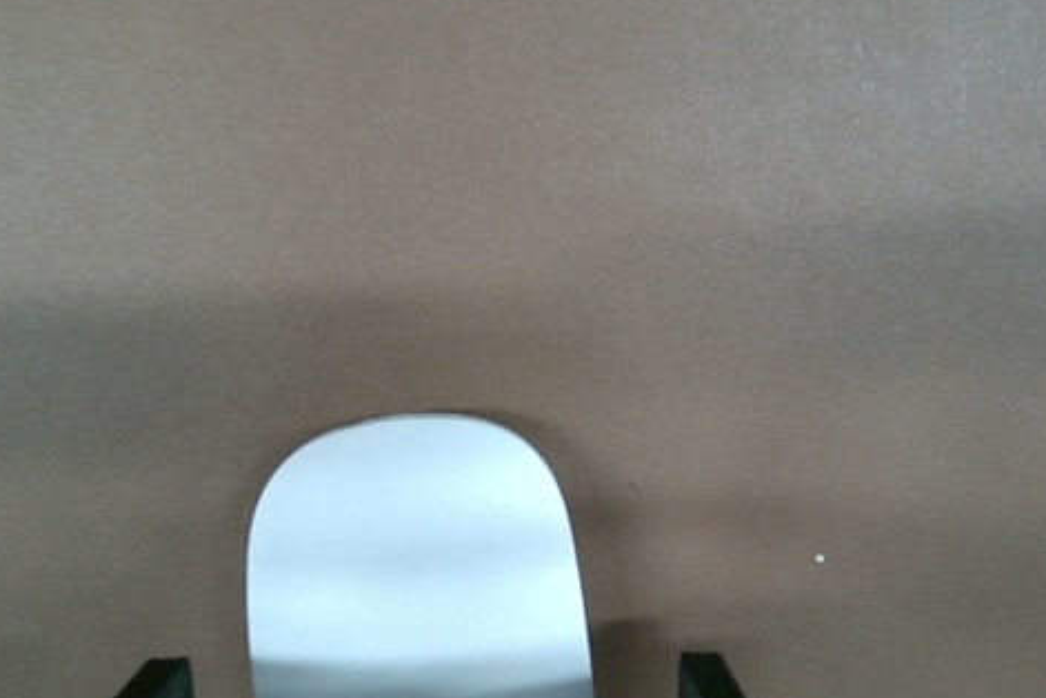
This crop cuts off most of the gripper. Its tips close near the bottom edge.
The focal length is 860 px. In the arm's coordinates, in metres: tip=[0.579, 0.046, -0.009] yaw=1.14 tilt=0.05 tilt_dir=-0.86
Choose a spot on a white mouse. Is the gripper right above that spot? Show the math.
White mouse: at (425, 652)
Where the gripper would land: (439, 675)
Gap right in the image ~ -0.001 m
Gap up in the image ~ 0.011 m
Image right, in the arm's axes = (cos(yaw), sin(yaw)) = (cos(1.14), sin(1.14)) = (0.418, 0.909)
Image up, in the arm's axes = (-sin(yaw), cos(yaw)) = (-0.909, 0.418)
Move = gap right * image right + gap up * image up = -0.001 * (0.418, 0.909) + 0.011 * (-0.909, 0.418) = (-0.010, 0.004) m
Goal = tip + move = (0.579, 0.046) + (-0.010, 0.004) = (0.569, 0.050) m
Distance to move = sqrt((-0.010)**2 + 0.004**2) = 0.011 m
Lined up (within 0.02 m)? 0.011 < 0.02, so yes
